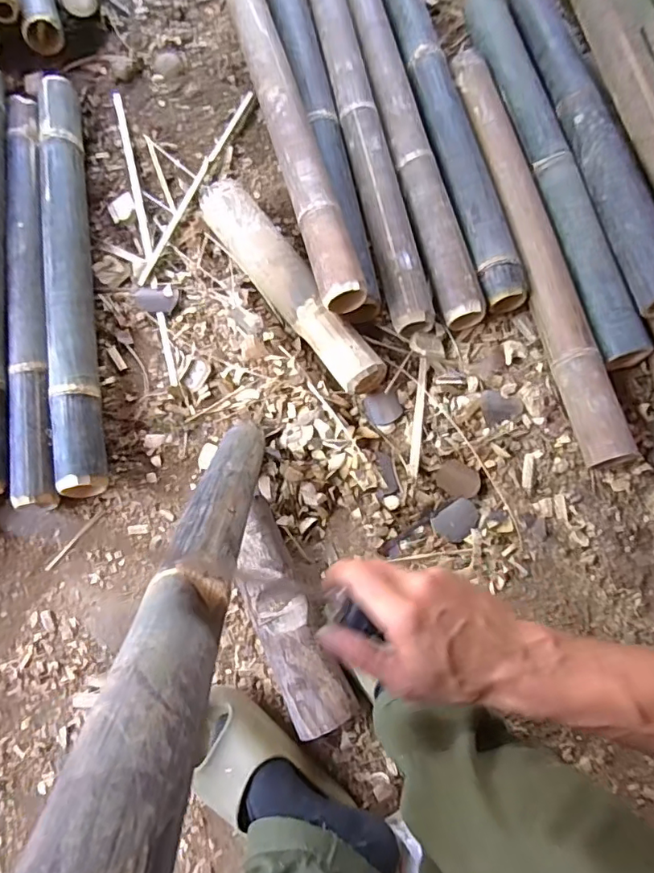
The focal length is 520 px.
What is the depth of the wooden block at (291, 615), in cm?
62.4
